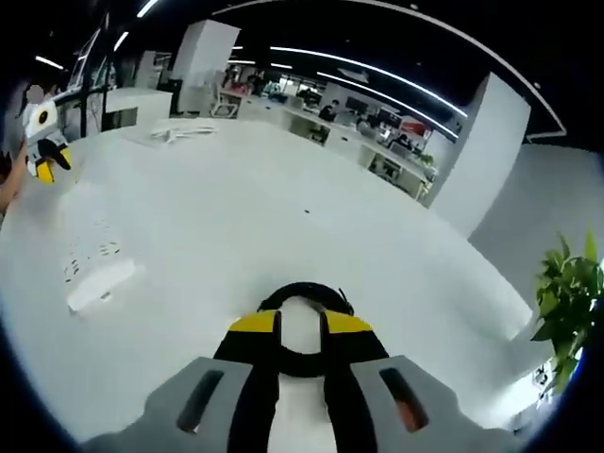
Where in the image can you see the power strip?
[94,269]

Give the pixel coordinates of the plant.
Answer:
(571,293)

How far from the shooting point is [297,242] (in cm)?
29.6

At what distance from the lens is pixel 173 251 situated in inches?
7.72

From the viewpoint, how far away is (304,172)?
0.558m

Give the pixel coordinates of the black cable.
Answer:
(304, 326)

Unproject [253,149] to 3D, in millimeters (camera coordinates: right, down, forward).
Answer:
(-142, -230, 564)

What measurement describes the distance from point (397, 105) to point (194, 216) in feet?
16.264

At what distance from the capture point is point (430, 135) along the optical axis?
11.296ft

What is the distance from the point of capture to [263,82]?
391.3cm

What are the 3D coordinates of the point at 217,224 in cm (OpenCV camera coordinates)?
(-11.6, -0.2, 26.3)

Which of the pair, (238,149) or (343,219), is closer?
(343,219)

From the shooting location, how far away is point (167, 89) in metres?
2.842

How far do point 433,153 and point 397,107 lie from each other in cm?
134.2

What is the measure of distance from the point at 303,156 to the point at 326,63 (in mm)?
4910

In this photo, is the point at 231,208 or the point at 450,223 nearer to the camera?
the point at 231,208

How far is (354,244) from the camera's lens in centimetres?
34.5

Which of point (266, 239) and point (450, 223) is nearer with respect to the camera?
point (266, 239)

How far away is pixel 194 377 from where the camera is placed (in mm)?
46

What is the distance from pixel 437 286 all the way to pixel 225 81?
4330mm
